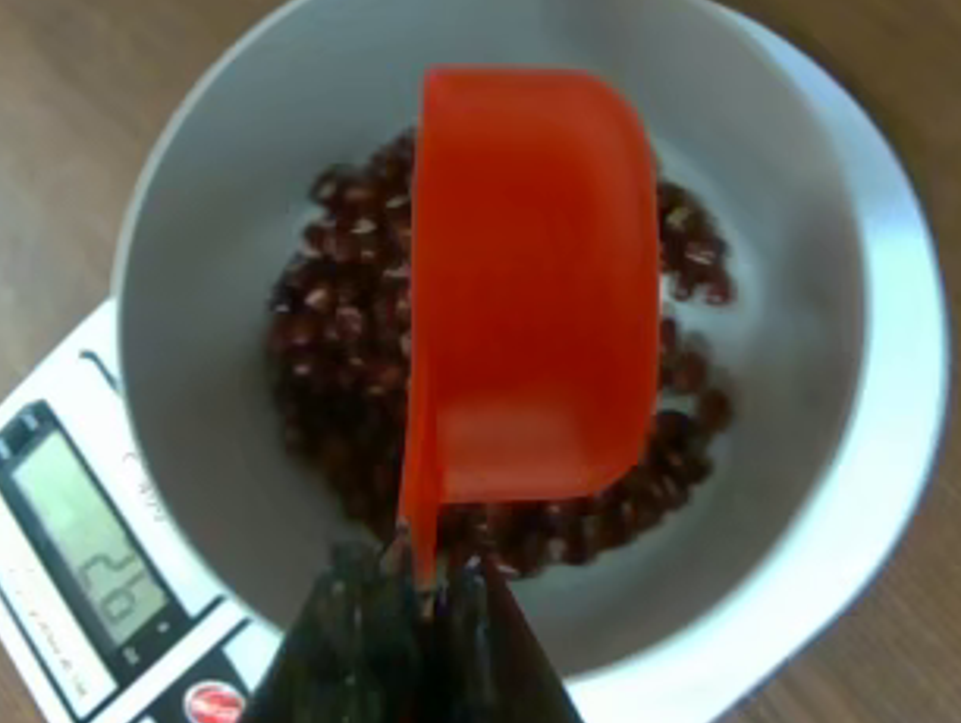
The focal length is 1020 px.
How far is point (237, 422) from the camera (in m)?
0.19
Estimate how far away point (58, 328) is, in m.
0.27
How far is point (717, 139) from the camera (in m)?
0.18
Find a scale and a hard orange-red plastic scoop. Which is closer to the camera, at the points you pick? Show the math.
Scale: at (139, 652), depth ~ 22.8 cm
Hard orange-red plastic scoop: at (538, 227), depth ~ 10.8 cm
Compare the depths: 10.8 < 22.8
Closer: hard orange-red plastic scoop
